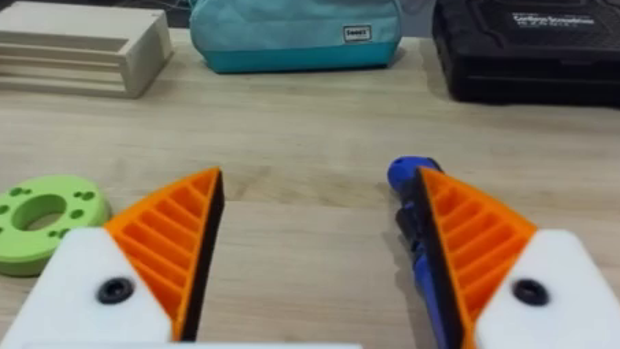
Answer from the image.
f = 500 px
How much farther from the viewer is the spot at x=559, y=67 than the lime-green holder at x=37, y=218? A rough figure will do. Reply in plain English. 9 cm behind.
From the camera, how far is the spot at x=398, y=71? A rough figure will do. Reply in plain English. That's 56 cm.
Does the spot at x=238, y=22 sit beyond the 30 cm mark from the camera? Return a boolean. true
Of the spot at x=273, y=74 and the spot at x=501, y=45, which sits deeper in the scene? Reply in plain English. Farther: the spot at x=273, y=74
